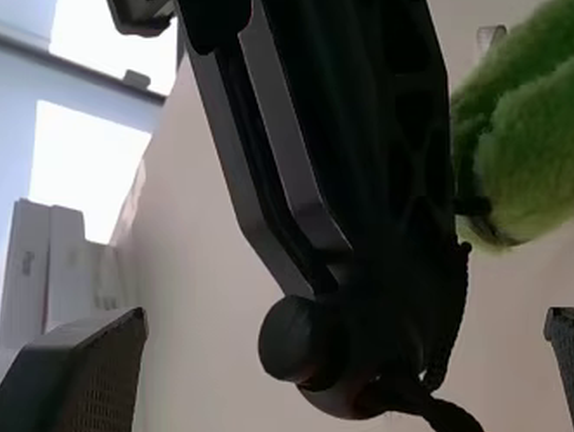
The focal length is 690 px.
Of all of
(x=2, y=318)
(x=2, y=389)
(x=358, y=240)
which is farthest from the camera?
(x=2, y=318)

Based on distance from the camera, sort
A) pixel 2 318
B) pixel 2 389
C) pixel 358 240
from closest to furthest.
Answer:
pixel 2 389
pixel 358 240
pixel 2 318

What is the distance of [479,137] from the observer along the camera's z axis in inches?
4.73

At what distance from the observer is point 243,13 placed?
10.3cm

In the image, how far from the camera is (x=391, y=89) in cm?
9.6

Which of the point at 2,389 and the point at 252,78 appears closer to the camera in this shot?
the point at 2,389

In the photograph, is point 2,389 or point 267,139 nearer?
point 2,389

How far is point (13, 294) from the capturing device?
0.473 m

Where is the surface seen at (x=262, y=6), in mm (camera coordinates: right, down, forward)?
(-3, -28, 93)

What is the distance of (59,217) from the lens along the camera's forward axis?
22.33 inches

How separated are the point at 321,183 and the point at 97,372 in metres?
0.038

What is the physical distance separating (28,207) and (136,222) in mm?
89

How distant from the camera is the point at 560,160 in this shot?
4.44 inches

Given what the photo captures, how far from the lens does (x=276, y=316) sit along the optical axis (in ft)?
0.310

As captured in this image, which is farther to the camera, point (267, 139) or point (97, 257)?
point (97, 257)

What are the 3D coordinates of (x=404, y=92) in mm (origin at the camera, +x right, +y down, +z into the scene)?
(17, -17, 99)

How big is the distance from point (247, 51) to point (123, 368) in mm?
48

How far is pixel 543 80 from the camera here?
0.120 metres

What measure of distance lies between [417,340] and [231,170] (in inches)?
1.45

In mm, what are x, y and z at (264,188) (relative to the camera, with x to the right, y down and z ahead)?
(-3, -4, 100)

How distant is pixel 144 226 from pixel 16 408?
491 millimetres

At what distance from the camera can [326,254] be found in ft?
0.327
